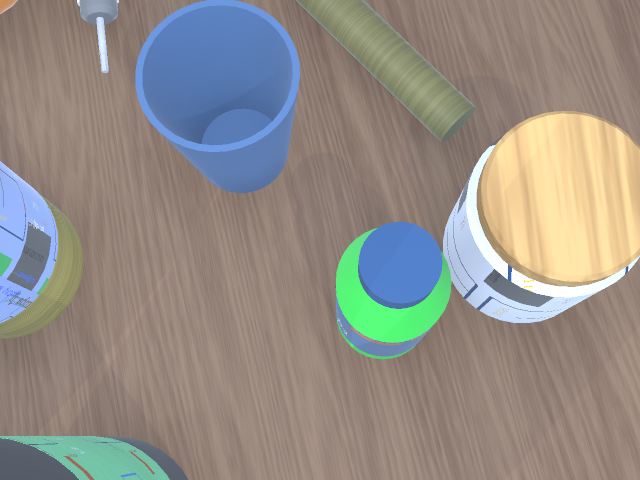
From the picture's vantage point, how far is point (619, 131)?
326 millimetres

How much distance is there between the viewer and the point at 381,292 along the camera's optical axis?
0.957ft

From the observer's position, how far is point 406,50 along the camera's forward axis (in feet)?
1.388

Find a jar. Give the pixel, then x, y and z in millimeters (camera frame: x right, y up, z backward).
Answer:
(546,217), at (88, 9, -319)

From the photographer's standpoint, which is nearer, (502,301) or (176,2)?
(502,301)

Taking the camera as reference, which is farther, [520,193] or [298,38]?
[298,38]

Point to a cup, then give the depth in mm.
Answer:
(222,90), 419 mm

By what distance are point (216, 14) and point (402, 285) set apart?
15.3 cm

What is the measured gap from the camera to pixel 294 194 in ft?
1.416

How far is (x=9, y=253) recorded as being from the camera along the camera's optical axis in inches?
13.20

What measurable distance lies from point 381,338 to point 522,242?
6.7 centimetres

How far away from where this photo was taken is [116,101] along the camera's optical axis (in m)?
0.446

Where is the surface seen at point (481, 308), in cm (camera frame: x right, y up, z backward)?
(7.9, -3.4, -40.3)

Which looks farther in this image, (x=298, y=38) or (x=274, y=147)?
(x=298, y=38)

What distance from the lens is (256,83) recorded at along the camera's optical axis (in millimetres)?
410

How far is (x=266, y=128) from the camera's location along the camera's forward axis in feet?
1.118

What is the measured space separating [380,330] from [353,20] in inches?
7.20

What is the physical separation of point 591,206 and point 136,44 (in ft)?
0.869

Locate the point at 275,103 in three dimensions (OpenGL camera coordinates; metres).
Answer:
(-0.022, 0.069, -0.414)
